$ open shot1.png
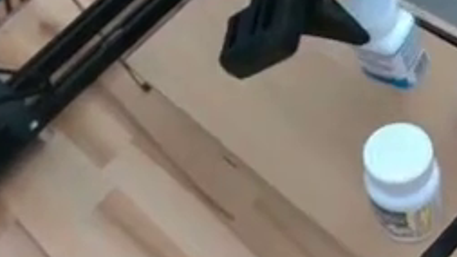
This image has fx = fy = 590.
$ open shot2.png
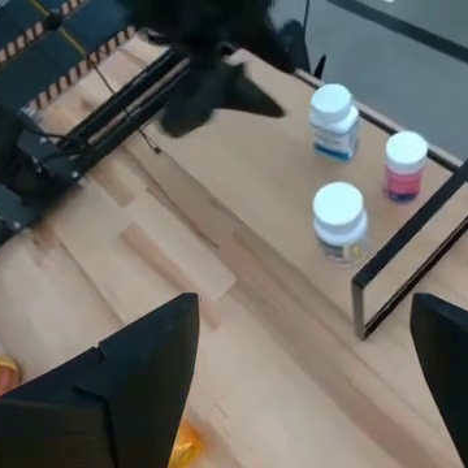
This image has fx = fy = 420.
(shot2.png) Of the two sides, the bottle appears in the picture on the right.
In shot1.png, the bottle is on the right.
